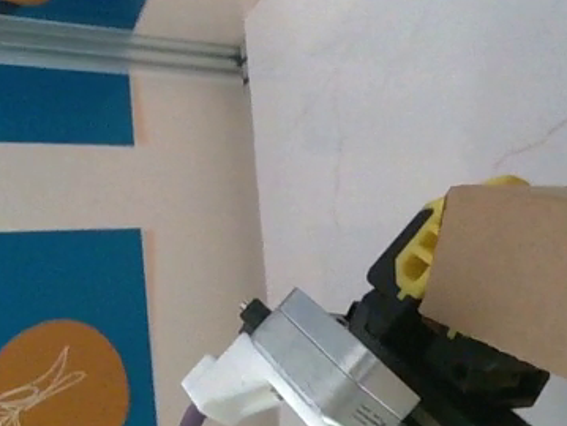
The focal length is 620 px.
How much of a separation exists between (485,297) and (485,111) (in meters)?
0.26

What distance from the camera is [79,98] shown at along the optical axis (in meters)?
0.80

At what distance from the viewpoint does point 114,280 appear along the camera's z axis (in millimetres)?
768

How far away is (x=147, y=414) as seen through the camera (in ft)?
2.45

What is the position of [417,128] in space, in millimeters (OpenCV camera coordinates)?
(107, -67, 490)

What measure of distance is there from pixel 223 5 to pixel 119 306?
1.276ft

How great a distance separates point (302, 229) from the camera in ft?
2.20

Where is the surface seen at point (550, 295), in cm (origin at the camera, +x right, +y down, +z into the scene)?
(7.4, 2.3, 16.6)

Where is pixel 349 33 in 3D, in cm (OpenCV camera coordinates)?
(6.2, -16.6, 58.1)

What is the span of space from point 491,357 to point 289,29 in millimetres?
547

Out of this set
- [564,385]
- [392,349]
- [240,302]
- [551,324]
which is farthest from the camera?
[240,302]

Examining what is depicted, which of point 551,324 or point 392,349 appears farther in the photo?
point 392,349

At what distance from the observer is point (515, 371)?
0.22m

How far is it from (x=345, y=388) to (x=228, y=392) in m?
0.04

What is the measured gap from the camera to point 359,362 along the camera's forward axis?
176mm

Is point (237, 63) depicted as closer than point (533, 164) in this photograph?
No

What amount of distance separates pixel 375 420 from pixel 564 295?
0.07 meters

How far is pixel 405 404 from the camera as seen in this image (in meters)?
0.20

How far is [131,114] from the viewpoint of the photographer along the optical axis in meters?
0.82

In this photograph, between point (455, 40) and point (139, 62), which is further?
point (139, 62)

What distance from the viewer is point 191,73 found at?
34.14 inches

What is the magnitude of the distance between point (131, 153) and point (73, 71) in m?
0.12

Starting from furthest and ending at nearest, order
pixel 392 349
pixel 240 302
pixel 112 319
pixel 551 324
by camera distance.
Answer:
pixel 240 302
pixel 112 319
pixel 392 349
pixel 551 324
